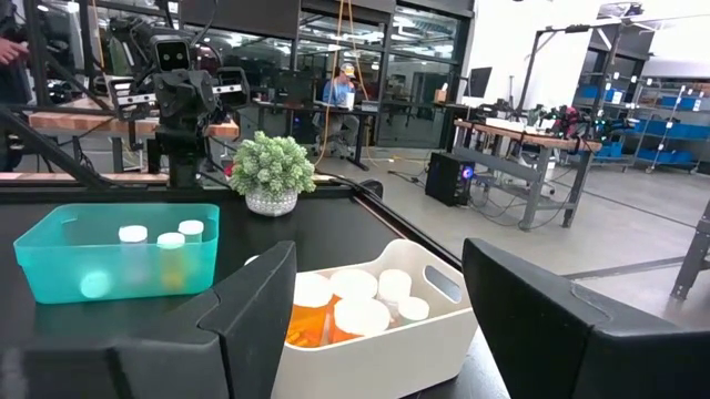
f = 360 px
Operator: How far must I push the gripper forward so the fingertips line up with the white bin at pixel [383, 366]? Report lengths in mm.
Robot: Roughly 109 millimetres ahead of the tips.
Operator: Tell me the along-axis distance from the gripper's tips to the white cap at pixel [131, 233]. Report lengths in mm.
Robot: 256 millimetres more.
Operator: In which lateral direction, left or right, does the white cap at pixel [131, 233] sit relative to the gripper?
Robot: left
